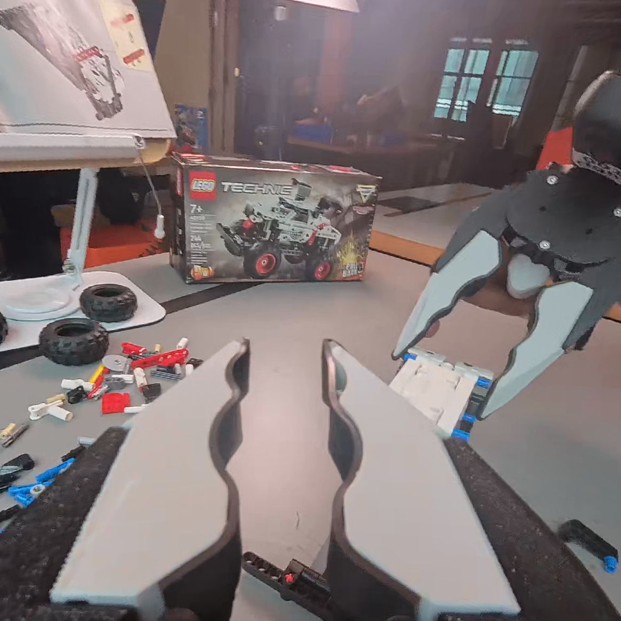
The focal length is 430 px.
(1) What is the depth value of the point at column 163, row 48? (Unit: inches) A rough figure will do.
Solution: 168 inches
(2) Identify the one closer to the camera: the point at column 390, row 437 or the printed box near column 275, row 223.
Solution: The point at column 390, row 437
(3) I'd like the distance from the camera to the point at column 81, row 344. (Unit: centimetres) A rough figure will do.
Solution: 35 centimetres
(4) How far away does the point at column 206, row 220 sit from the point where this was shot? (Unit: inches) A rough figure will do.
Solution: 22 inches
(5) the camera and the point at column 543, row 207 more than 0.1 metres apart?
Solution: Yes
